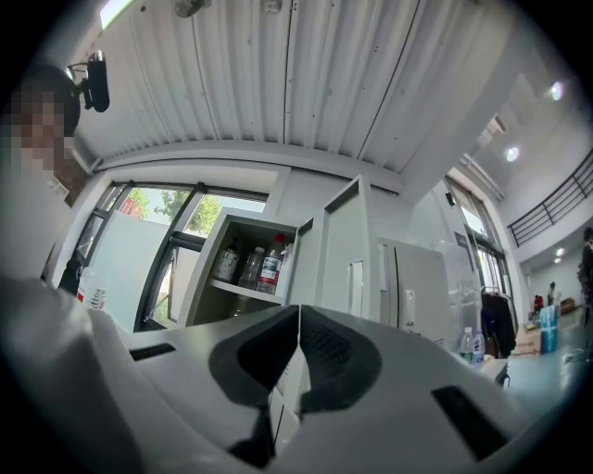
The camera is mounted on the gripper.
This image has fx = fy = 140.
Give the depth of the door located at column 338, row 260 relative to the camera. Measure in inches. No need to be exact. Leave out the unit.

9

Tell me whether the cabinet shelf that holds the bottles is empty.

No, it has bottles on it.

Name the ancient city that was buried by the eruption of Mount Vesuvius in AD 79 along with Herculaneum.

Pompeii was buried along with Herculaneum in that eruption.

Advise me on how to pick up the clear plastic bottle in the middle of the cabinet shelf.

Grip it gently around its middle so the thin plastic doesn't crush, and draw it straight out without knocking the bottles beside it.

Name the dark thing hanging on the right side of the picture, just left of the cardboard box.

It looks like a piece of dark clothing hanging up.

